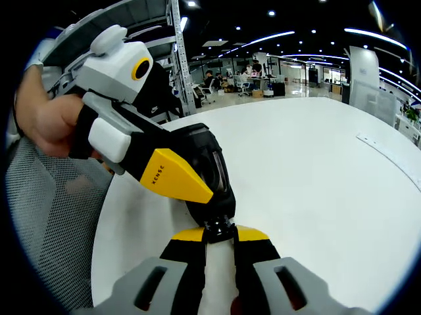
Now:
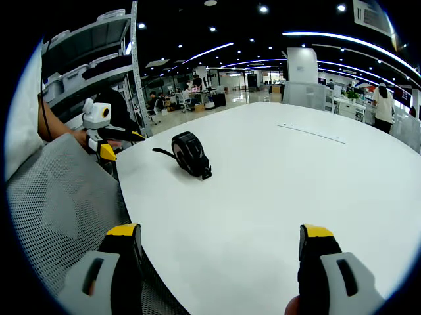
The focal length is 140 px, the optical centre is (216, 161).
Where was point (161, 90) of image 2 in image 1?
[219, 71]
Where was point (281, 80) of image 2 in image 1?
[342, 80]
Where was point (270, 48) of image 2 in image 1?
[332, 43]
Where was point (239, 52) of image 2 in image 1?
[300, 42]
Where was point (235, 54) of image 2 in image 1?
[297, 44]
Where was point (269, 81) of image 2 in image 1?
[330, 79]
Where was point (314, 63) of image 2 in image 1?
[376, 69]
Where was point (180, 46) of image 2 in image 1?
[238, 28]
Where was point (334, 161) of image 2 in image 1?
out of view
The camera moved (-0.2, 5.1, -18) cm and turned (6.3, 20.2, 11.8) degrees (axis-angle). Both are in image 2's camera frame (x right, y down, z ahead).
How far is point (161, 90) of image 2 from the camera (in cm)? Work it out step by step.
In image 1: (219, 71)
Lens distortion: too large to triangulate
Depth by eye ≈ 509.9 cm
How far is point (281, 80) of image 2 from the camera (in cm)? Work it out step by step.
In image 1: (342, 80)
Lens distortion: too large to triangulate
Depth by eye ≈ 487.8 cm
